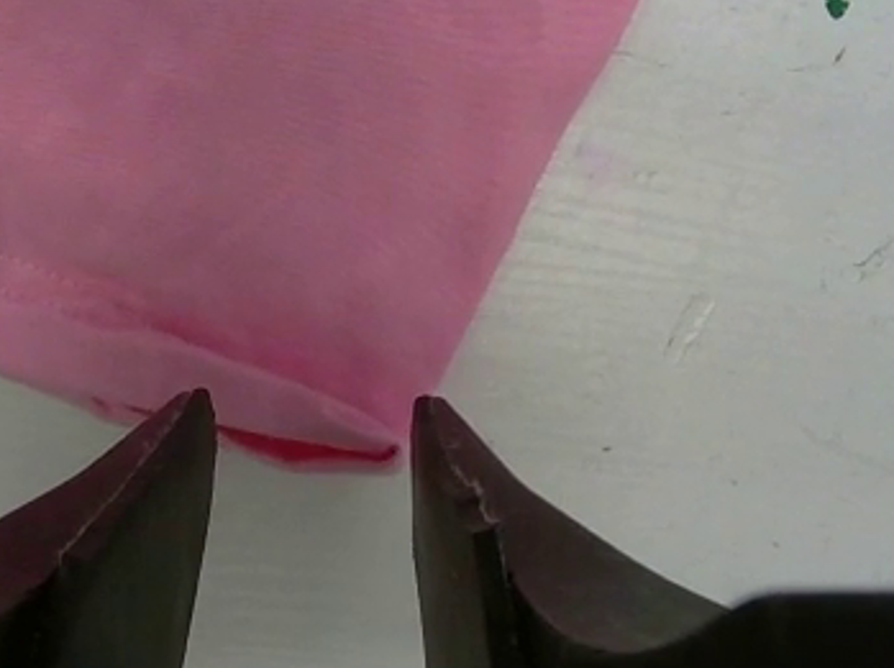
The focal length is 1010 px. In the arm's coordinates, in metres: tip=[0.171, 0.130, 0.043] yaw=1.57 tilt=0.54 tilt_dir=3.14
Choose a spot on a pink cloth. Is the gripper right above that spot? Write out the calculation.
Pink cloth: pixel (126, 42)
Where the gripper would land: (316, 346)
Error right in the image ≈ -0.030 m
Error up in the image ≈ 0.052 m
Image right, in the arm's axes = (cos(yaw), sin(yaw)) = (cos(1.57), sin(1.57)) = (0.001, 1.000)
Image up, in the arm's axes = (-sin(yaw), cos(yaw)) = (-1.000, 0.001)
Move = error right × image right + error up × image up = -0.030 × (0.001, 1.000) + 0.052 × (-1.000, 0.001) = (-0.052, -0.030) m
New position = tip + move = (0.171, 0.130) + (-0.052, -0.030) = (0.119, 0.100) m
Length of the move = √((-0.052)² + (-0.030)²) = 0.060 m
Lined up (within 0.02 m)? 0.060 ≥ 0.02, so no
